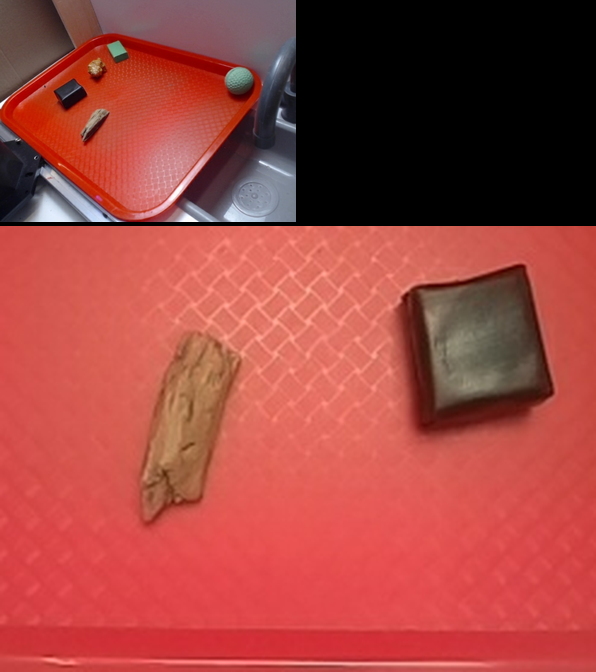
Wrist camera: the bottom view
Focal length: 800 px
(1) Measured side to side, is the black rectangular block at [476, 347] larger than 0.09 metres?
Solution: no
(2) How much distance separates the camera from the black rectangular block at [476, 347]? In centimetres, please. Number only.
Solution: 25.1
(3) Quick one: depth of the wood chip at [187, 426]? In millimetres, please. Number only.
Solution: 258
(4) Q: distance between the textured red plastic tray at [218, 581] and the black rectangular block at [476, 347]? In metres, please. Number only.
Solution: 0.113
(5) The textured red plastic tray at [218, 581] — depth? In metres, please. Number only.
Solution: 0.268
